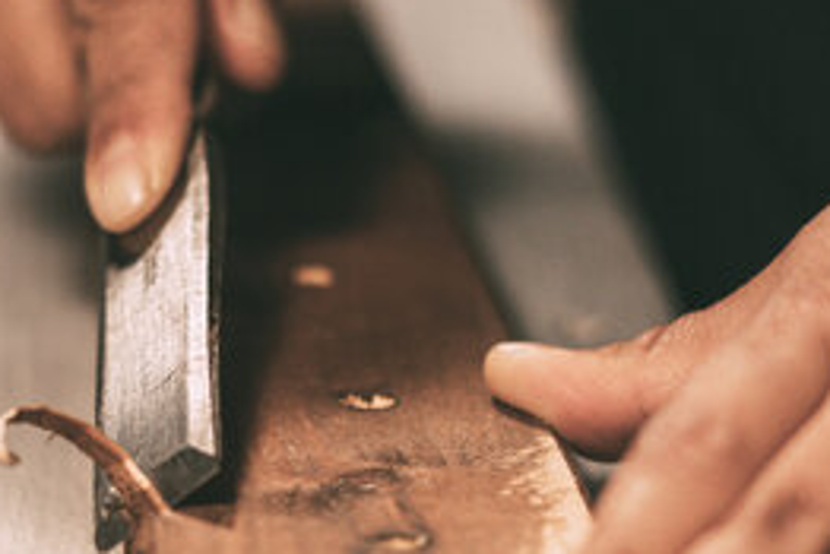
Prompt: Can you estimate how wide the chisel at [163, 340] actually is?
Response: 2.1 cm

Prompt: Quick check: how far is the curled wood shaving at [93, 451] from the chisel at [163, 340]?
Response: 3.3 cm

